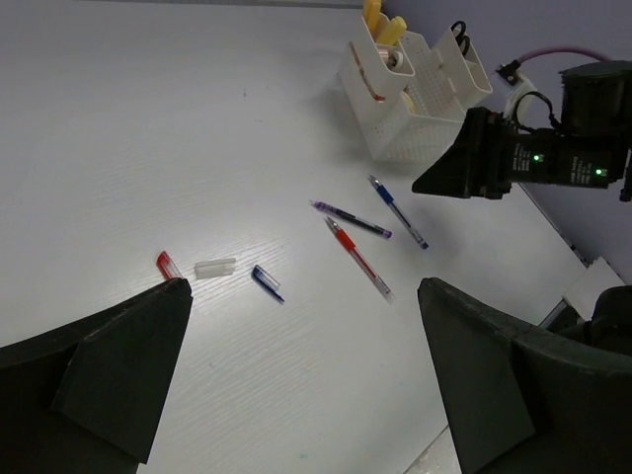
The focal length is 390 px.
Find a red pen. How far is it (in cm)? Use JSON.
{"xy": [332, 224], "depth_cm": 49.6}
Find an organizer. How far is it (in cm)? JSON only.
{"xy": [446, 83], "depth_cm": 60.3}
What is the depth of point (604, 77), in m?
0.340
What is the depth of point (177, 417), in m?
0.326
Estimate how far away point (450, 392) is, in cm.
11.8
